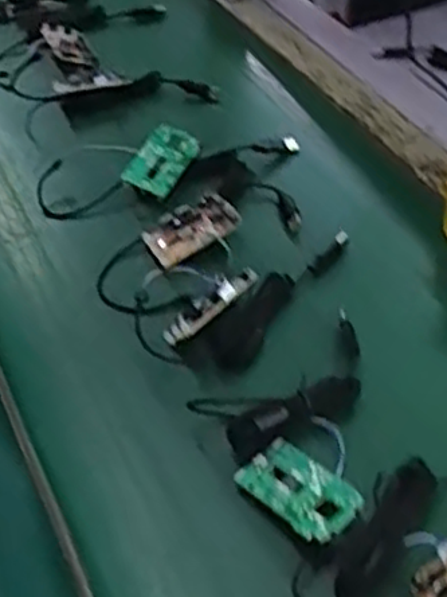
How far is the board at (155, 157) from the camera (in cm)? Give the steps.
Endpoints: (184, 131), (140, 190)
Physical size ≈ 6.9 cm
Size in pixels = sqrt((184 - 140)^2 + (190 - 131)^2) = 74 px
Focal length ≈ 850 px
Distance = focal length * physical size / size in pixels = 850 * 6.9 / 74 = 79.3 cm
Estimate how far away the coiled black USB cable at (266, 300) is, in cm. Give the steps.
Endpoints: (188, 366), (348, 238)
Physical size ≈ 16.3 cm
Size in pixels = sqrt((348 - 188)^2 + (366 - 238)^2) = 205 px
Distance = focal length * physical size / size in pixels = 850 * 16.3 / 205 = 67.6 cm
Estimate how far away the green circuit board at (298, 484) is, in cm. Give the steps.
Endpoints: (256, 455), (346, 527)
Physical size ≈ 7.4 cm
Size in pixels = sqrt((346 - 256)^2 + (527 - 455)^2) = 115 px
Distance = focal length * physical size / size in pixels = 850 * 7.4 / 115 = 54.7 cm
